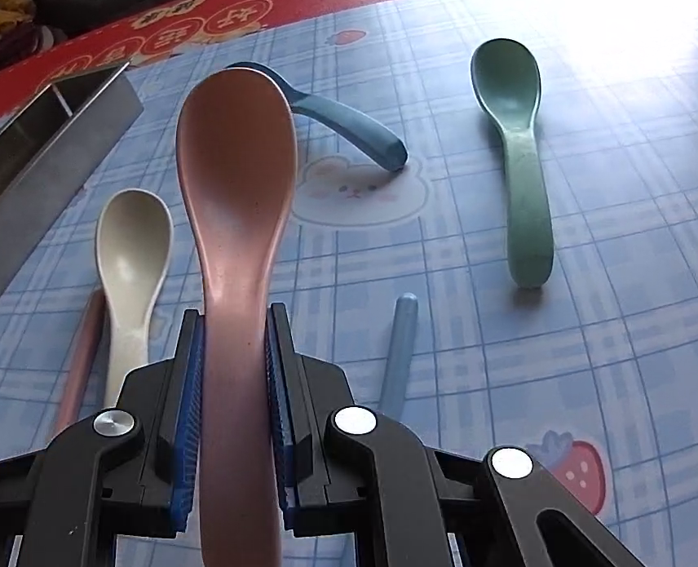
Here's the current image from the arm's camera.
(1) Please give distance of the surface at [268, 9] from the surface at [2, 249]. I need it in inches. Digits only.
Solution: 13.1
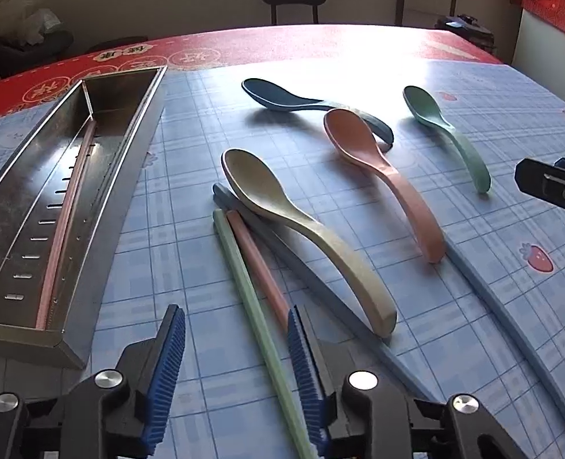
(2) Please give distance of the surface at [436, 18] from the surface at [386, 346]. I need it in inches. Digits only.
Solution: 70.3
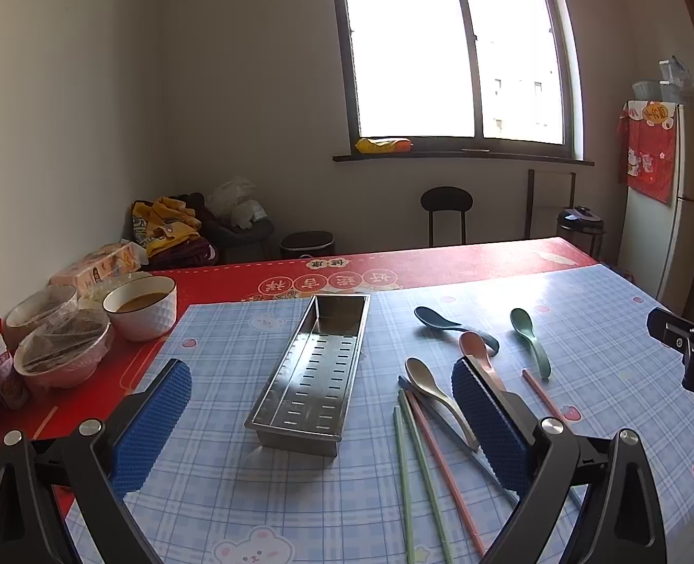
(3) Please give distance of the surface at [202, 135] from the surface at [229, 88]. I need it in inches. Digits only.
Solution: 10.1
